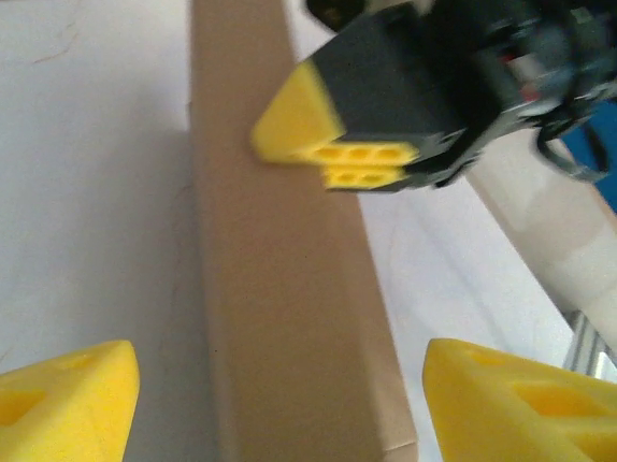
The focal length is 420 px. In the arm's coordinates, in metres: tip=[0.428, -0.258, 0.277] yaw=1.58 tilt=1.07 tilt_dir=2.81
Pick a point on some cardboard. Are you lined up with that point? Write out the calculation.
Cardboard: pixel (307, 378)
Spot straight below the gripper: (87, 420)
Offset right in the image ~ 0.039 m
Offset up in the image ~ 0.005 m
Image right, in the arm's axes = (cos(yaw), sin(yaw)) = (cos(1.58), sin(1.58)) = (-0.009, 1.000)
Image up, in the arm's axes = (-sin(yaw), cos(yaw)) = (-1.000, -0.009)
Move = offset right * image right + offset up * image up = 0.039 * (-0.009, 1.000) + 0.005 * (-1.000, -0.009) = (-0.005, 0.039) m
Goal = tip + move = (0.428, -0.258) + (-0.005, 0.039) = (0.423, -0.219) m
Distance to move = sqrt((-0.005)**2 + 0.039**2) = 0.039 m
Lined up (within 0.02 m)? 0.039 >= 0.02, so no
